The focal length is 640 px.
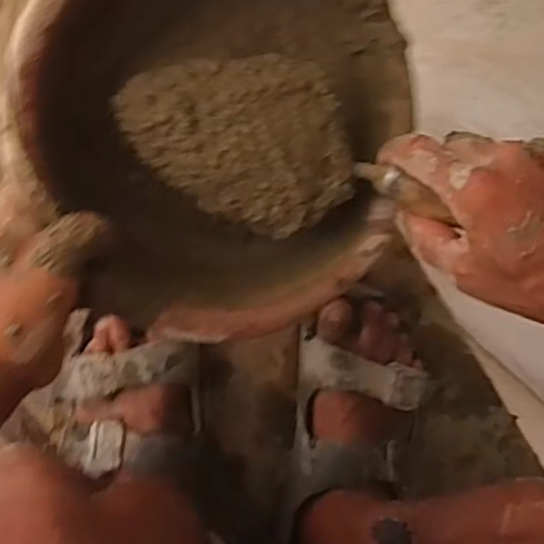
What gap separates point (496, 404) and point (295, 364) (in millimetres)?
191

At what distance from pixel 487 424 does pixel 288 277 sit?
0.314 meters

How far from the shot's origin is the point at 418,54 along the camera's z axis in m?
1.137

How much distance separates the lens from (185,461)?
0.548m

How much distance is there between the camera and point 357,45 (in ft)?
1.320

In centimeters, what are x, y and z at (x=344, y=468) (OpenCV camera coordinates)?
(5.2, 14.3, 55.1)

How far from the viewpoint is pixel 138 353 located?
535 mm

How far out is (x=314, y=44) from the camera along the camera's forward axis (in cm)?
41.7

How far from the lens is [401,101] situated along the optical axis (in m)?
0.406

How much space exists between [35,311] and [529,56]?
2.531 ft

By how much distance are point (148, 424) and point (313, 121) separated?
0.287 meters

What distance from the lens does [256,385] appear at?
0.598 meters

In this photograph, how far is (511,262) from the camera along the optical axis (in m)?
0.313

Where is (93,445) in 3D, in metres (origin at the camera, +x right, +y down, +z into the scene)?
(-0.144, 0.131, 0.544)

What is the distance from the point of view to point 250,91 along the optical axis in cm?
35.2

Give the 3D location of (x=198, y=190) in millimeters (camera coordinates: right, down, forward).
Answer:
(-43, -49, 368)

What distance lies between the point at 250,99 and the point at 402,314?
0.937ft

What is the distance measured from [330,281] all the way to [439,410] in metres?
0.265
